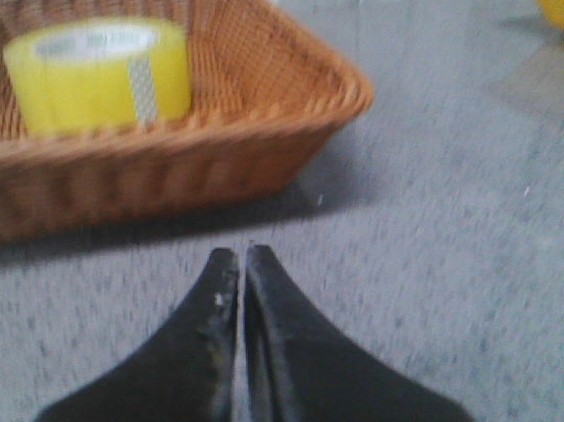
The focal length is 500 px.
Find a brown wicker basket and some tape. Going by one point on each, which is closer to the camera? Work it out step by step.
Brown wicker basket: pixel (272, 92), depth ~ 31.7 cm
Tape: pixel (93, 72), depth ~ 27.7 cm
Depths: 27.7 < 31.7
Answer: tape
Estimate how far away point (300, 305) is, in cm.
8.7
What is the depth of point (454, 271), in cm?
21.7
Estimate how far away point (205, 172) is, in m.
0.224
